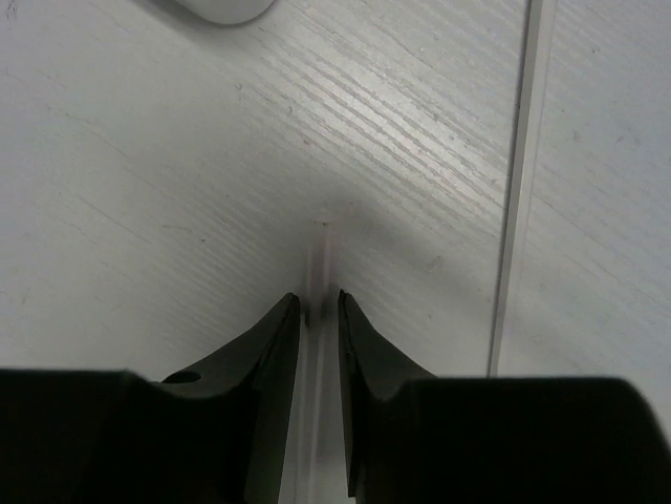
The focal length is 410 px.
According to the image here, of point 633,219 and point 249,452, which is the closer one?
point 249,452

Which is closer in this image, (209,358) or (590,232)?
(209,358)

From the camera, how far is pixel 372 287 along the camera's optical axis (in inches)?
5.72

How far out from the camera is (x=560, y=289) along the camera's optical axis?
0.144 meters

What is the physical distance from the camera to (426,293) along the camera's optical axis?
145mm

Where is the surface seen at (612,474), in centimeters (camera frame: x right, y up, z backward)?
(2.0, -1.6, -2.9)

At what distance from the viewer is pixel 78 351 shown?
0.502 feet

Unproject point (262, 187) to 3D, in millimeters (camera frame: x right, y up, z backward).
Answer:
(-25, 24, -139)

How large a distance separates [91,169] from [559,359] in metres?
0.179

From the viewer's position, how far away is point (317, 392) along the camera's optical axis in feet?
0.505

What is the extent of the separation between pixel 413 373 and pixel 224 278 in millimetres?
87

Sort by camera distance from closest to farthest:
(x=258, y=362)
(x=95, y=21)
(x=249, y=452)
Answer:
1. (x=249, y=452)
2. (x=258, y=362)
3. (x=95, y=21)

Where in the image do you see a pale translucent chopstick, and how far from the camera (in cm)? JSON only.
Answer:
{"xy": [323, 247], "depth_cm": 14.3}

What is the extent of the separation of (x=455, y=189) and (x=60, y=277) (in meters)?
0.144

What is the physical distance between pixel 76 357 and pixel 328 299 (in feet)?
0.324

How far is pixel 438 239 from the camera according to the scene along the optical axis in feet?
0.464

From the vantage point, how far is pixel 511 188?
137 mm

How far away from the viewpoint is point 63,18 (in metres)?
0.130
